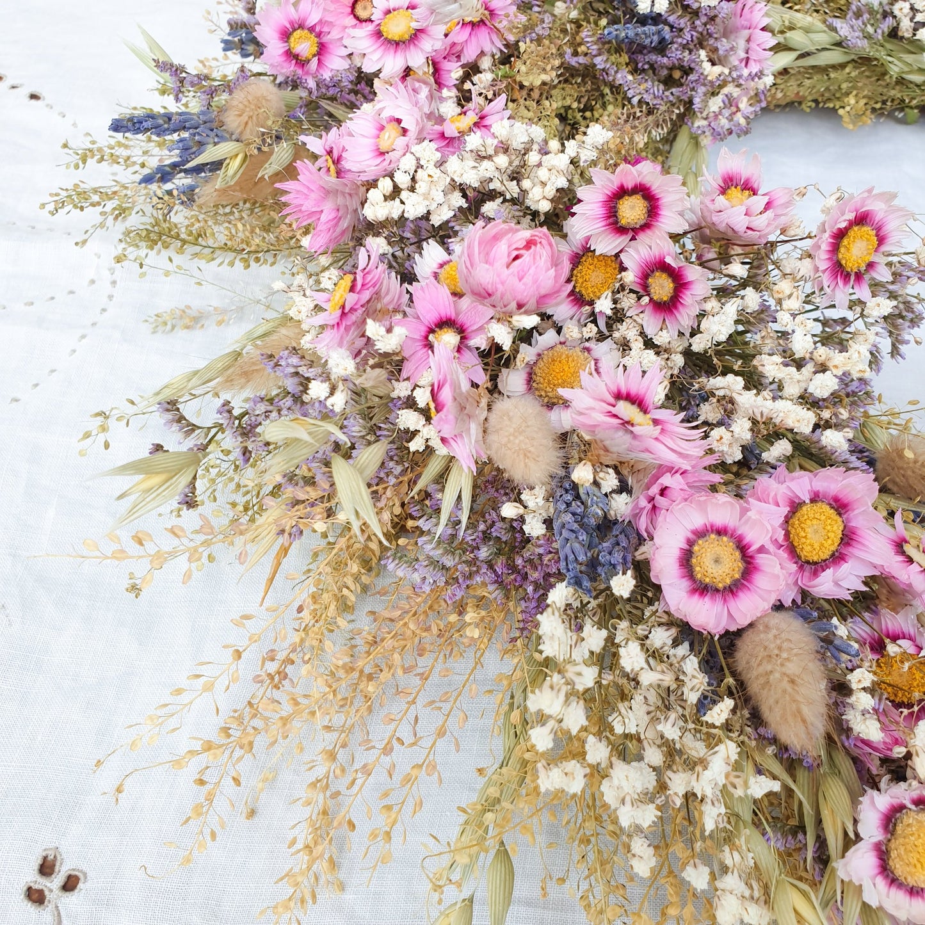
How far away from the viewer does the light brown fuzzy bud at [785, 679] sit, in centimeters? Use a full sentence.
The distance from the camera to the light brown fuzzy bud at [785, 679] is 27.9 cm.
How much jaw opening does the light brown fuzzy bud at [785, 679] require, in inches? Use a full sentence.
In reality, the light brown fuzzy bud at [785, 679] is 0.9 in wide.
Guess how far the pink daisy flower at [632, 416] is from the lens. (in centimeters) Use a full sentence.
Seen from the camera, the pink daisy flower at [632, 416] lies at a depth of 28.7 cm.
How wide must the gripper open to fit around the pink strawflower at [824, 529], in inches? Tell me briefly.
The width of the pink strawflower at [824, 529] is 1.8 in.
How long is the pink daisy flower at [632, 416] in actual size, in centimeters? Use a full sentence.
In the real world, the longest dimension of the pink daisy flower at [632, 416] is about 4.6 cm.
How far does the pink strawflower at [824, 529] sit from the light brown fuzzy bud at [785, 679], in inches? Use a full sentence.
The pink strawflower at [824, 529] lies at a distance from the light brown fuzzy bud at [785, 679] of about 2.0 in.
